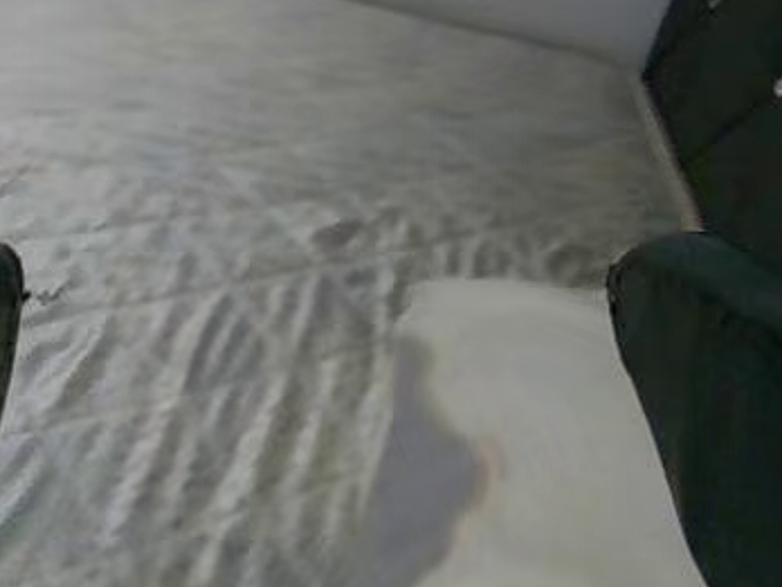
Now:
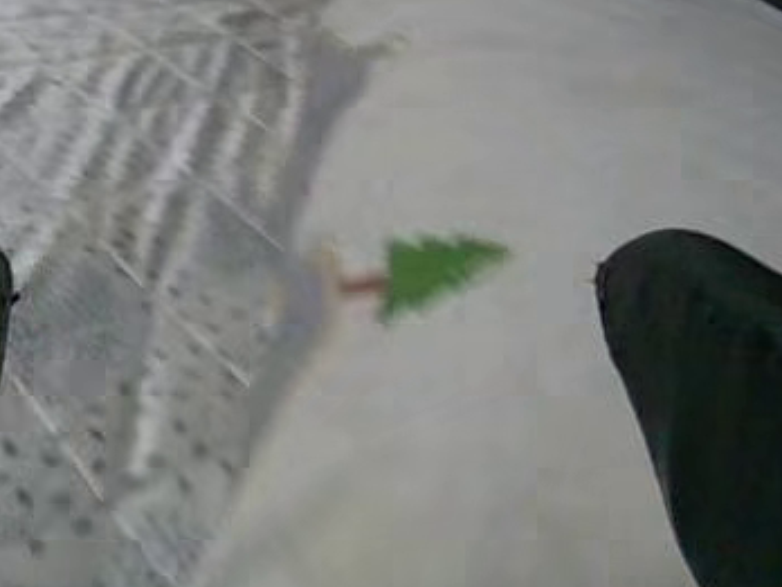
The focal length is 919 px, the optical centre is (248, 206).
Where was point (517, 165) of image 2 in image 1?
out of view
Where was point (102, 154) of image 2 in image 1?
[161, 462]
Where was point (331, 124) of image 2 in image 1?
[402, 580]
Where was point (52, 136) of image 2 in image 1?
[113, 429]
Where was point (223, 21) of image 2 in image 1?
[316, 238]
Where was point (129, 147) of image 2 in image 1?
[191, 452]
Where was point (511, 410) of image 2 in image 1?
out of view
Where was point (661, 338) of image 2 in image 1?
on the gripper
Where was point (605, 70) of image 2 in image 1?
out of view
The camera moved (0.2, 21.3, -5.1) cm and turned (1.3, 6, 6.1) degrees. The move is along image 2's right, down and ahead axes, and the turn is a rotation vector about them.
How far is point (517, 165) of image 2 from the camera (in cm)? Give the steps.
Same point in image 1: out of view, so can't triangulate
Depth ≈ 33.2 cm
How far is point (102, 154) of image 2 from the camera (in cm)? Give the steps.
Same point in image 1: (161, 462)
Lens distortion: small
Without the rotation = (161, 462) rotated by (-1.3, -6, -6.1) degrees = (91, 502)
Parallax in y = 502 - 154 = 348 px
Pixels from centre = 502 - 206 = 296 px
Depth = (focal length · move down - pixels from centre · move ahead) / parallax = (919 · 21.3 - 296 · (-5.1)) / 348 = (19574.7 - (-1509.6)) / 348 = 21084.3 / 348 = 60.6 cm
